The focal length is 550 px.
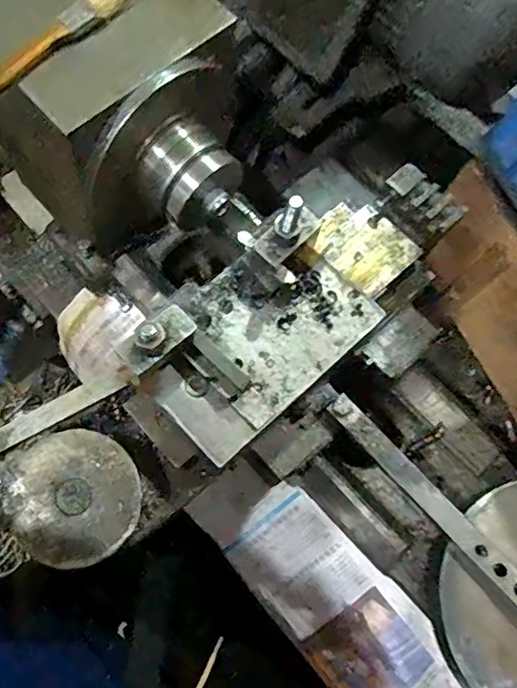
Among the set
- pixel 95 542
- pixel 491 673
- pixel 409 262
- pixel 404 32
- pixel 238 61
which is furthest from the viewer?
pixel 238 61

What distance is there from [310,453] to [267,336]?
106 mm

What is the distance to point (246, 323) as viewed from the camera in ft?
1.401

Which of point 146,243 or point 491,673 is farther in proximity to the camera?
point 146,243

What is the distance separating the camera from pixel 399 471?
0.446 meters

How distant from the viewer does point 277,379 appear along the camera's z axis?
41.5cm

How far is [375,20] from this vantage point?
0.572m

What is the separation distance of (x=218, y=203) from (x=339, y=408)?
190 millimetres

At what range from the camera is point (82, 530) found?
38.3 cm

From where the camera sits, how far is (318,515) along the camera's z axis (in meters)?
0.539

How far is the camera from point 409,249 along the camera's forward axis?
51.5cm

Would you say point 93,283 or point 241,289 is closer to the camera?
point 241,289

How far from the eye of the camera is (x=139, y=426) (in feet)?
1.433

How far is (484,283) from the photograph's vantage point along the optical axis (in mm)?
596

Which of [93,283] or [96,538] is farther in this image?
[93,283]

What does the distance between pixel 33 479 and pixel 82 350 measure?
0.791 ft

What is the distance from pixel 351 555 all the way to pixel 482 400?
0.780 ft

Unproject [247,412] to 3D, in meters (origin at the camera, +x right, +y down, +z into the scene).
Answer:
(-0.011, 0.050, 0.402)

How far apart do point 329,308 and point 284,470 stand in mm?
135

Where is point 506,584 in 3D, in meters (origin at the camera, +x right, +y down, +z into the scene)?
(0.178, 0.178, 0.432)

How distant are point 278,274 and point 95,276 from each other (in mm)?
191

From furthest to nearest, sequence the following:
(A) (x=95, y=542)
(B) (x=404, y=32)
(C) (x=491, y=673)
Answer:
1. (B) (x=404, y=32)
2. (C) (x=491, y=673)
3. (A) (x=95, y=542)

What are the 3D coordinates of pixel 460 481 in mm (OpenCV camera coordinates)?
(169, 119, 502)
